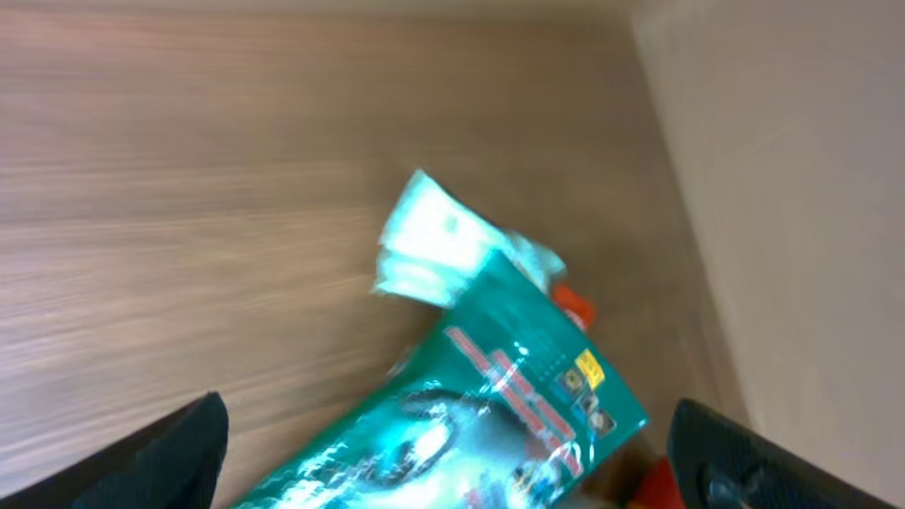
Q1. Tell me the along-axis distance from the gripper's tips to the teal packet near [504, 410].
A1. About 4.9 in.

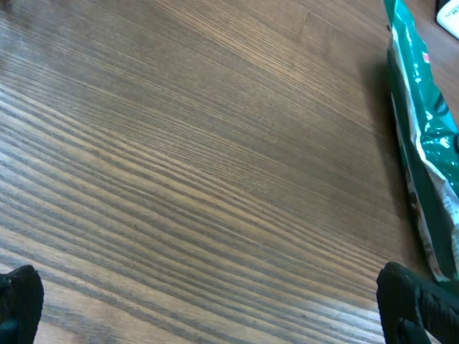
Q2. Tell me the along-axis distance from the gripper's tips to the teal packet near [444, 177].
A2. About 6.7 in.

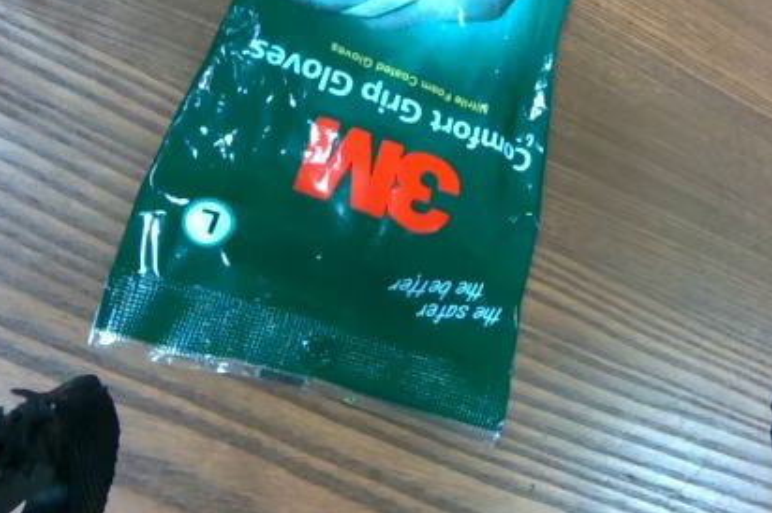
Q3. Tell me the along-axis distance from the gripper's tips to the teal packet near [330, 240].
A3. About 4.4 in.

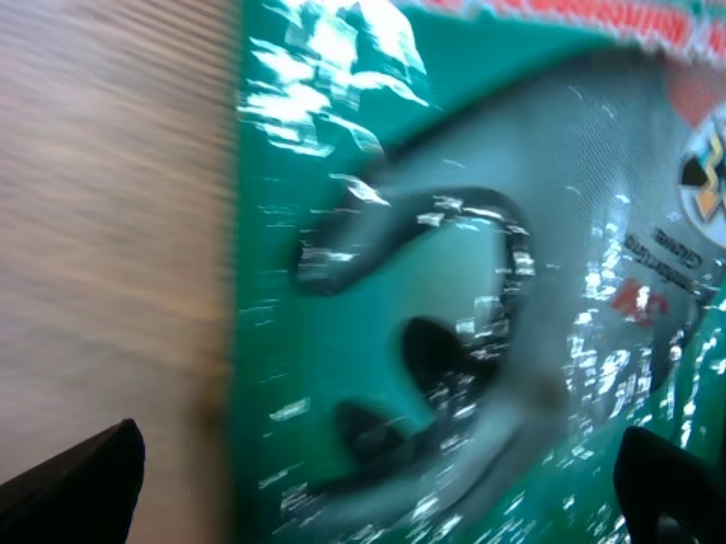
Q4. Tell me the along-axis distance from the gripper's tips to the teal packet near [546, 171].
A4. About 1.5 in.

